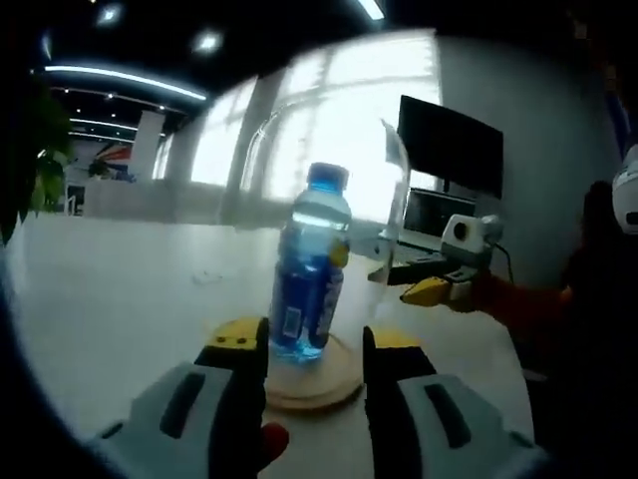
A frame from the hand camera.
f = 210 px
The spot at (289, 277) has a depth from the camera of 0.180 m.
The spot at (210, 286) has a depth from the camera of 0.378 m.
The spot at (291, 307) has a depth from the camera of 0.184 m.
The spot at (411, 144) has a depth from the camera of 0.846 m.
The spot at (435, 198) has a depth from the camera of 0.961 m.
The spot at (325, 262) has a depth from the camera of 0.178 m.
